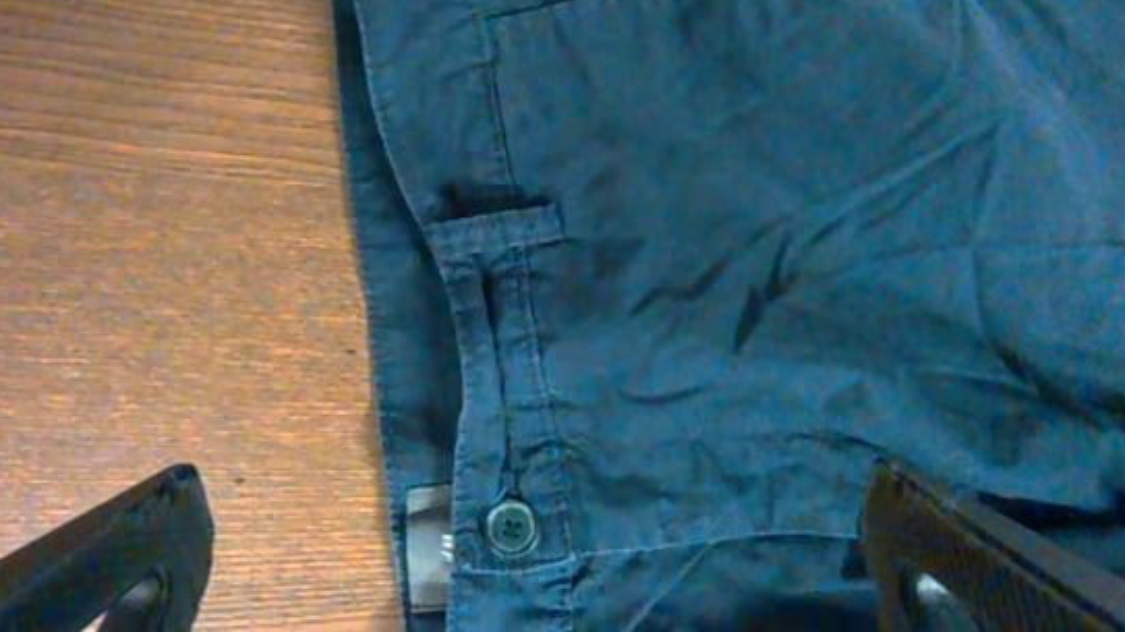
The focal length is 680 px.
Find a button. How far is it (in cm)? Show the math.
Pixel: (512, 527)
Edges: (511, 500), (511, 556)
Size in the image = 556 - 500 = 56 px
Actual size ≈ 1.7 cm
Distance from the camera = focal length × actual size / size in the image = 680 × 1.7 / 56 = 20.6 cm
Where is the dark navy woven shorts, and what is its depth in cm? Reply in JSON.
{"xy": [775, 148], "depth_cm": 24.4}
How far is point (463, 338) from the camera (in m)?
0.217
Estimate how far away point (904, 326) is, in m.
0.242
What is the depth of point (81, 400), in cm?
20.7
